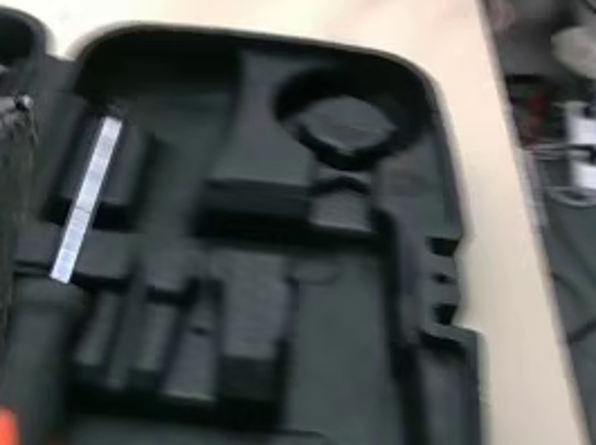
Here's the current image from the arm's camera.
point (327, 342) vs point (495, 250) closest:
point (327, 342)
est. distance point (387, 261) to point (183, 347):
2.9 inches
distance from camera to point (387, 261):
11.2 inches
lens-to-point (367, 252) distance:
11.6 inches
depth to point (93, 214):
11.2 inches
lens-to-point (183, 347) distance:
10.0 inches
depth to point (75, 286):
10.1 inches
